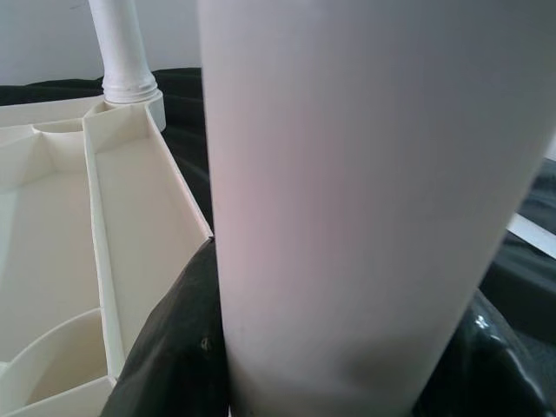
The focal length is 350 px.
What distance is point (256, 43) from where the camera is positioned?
4.5cm

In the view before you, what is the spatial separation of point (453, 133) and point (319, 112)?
1.7cm

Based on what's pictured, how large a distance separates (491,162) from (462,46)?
0.051 feet

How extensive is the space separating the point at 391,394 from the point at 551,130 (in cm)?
4.6

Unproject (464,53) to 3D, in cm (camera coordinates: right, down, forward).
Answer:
(2.2, -1.7, 4.0)

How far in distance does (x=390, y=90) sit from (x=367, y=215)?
0.056 ft

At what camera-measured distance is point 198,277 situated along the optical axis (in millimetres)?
67

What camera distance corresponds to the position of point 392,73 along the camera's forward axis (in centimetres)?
4.2

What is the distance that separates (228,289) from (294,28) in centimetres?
3.9

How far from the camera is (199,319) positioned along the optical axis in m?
0.060

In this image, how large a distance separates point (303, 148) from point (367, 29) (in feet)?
0.054

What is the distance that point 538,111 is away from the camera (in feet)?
0.141

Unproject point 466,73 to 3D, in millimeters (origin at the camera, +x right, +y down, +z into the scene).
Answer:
(22, -15, 41)

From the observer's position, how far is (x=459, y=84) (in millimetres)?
42

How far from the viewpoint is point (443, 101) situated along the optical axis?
0.140ft

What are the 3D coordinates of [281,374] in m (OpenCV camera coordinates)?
(0.001, 0.027, 0.056)

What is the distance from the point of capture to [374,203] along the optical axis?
0.049 m

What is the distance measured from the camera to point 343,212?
51 millimetres
